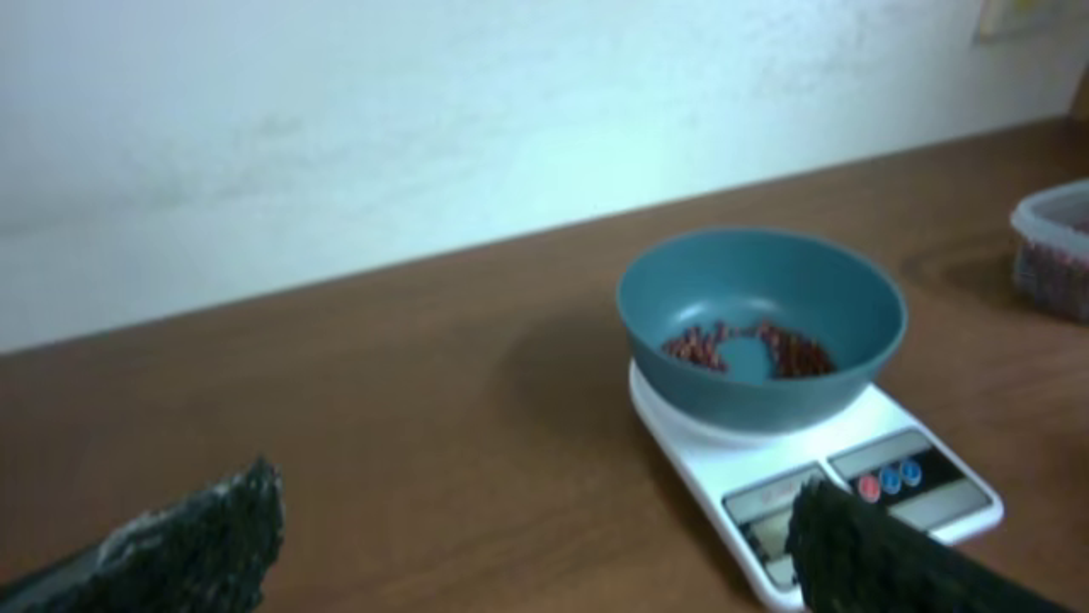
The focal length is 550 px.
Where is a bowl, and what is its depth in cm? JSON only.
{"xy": [742, 278], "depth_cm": 42.3}
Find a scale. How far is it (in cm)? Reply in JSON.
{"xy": [868, 450], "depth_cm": 33.1}
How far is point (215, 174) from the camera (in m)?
0.531
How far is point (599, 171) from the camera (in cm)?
65.4
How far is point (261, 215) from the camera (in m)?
0.563
